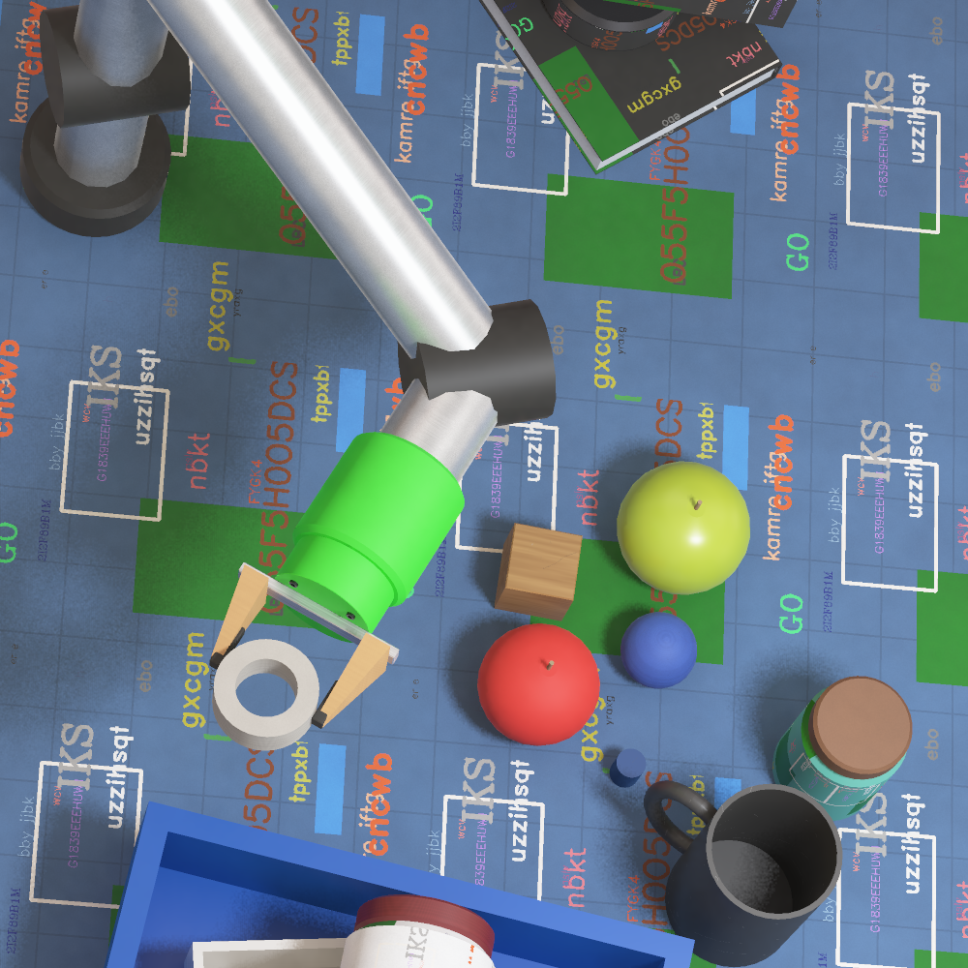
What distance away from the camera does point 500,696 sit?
2.408 metres

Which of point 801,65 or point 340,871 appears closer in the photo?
point 340,871

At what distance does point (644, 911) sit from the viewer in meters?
2.433

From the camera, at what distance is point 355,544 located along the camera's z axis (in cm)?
225.9

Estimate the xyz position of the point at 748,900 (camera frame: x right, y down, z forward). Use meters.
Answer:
(0.146, 0.230, 2.441)

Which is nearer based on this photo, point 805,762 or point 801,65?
point 805,762

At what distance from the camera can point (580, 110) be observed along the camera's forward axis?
2.567 meters

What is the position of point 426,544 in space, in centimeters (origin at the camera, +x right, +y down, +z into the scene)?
(-3.0, 3.1, 228.2)

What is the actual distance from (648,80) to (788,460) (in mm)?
240

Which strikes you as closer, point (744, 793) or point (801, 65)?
point (744, 793)

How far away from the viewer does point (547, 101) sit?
258.7cm

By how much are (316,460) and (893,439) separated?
0.338 m

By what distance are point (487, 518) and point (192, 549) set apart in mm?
169

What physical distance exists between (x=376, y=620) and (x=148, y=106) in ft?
1.044

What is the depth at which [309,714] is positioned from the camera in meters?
2.242

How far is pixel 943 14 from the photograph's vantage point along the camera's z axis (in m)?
2.650

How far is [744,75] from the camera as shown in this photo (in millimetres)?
2592

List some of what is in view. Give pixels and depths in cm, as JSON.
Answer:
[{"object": "ball", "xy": [658, 650], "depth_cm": 244.1}, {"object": "cap", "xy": [627, 768], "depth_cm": 243.7}]
